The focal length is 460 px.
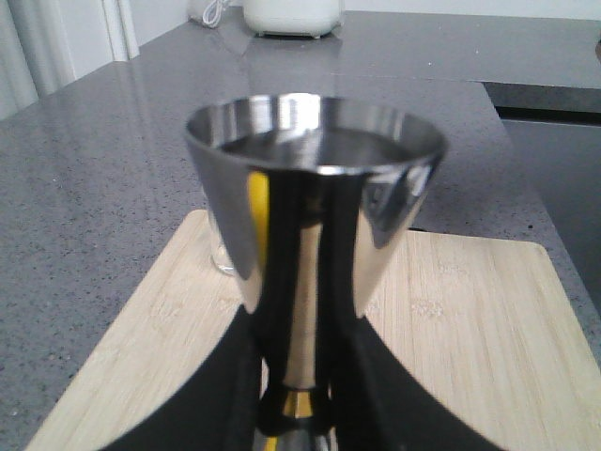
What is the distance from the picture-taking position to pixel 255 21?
0.97 m

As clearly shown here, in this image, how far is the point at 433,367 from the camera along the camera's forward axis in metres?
0.26

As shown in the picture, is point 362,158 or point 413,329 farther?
point 413,329

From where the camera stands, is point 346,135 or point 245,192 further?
point 346,135

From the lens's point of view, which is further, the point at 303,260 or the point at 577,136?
the point at 577,136

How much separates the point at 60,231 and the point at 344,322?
37.0cm

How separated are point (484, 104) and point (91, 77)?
1.962 feet

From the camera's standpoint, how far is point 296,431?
89 mm

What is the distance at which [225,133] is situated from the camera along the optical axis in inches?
3.89

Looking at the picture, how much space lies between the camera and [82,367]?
25.4 cm

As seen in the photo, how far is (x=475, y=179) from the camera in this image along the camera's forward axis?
47.5cm

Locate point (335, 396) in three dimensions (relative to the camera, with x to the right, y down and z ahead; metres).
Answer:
(0.006, 0.031, 0.076)

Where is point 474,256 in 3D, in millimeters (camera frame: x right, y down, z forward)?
(126, 36, 338)

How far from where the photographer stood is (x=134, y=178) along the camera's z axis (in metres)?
0.47

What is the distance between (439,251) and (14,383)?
284 mm

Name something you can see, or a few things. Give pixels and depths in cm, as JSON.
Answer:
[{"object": "steel jigger", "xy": [310, 234], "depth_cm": 7.1}]

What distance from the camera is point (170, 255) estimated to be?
1.106ft

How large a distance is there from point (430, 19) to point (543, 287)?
1.01m
